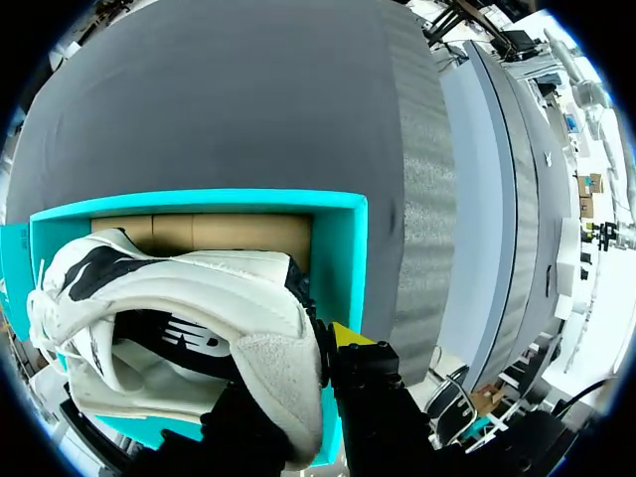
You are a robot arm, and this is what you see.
Judge whether the shoe seen at (198, 299) lies more than 40 millimetres away from the camera.
Answer:
yes
Give the depth of pixel (465, 247) relative to the camera. [millimeters]
Answer:
570 millimetres
Depth estimate for pixel (428, 227), please. [millimeters]
Answer:
296 millimetres
depth of pixel (165, 193)
[millimeters]
Answer:
96 millimetres
Pixel (465, 270) or pixel (239, 129), farther from camera?
Answer:
pixel (465, 270)
What's the camera's distance to pixel (419, 313) (millimeters)?
Answer:
309 millimetres
For the log: distance between pixel (473, 146) and the shoe seen at (198, 299) (millimeters)?
Answer:
782 millimetres
I'd like the distance from the camera to pixel (473, 146). [millimeters]
Answer:
493 millimetres
